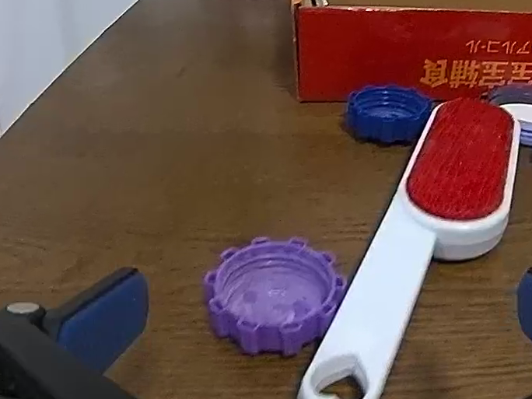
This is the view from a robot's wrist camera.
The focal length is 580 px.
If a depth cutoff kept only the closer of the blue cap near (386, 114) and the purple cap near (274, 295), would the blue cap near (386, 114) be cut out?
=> Yes.
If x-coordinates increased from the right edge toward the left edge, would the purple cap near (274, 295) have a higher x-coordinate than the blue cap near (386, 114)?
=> Yes.
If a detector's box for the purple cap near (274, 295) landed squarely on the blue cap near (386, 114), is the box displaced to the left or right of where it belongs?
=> Right.
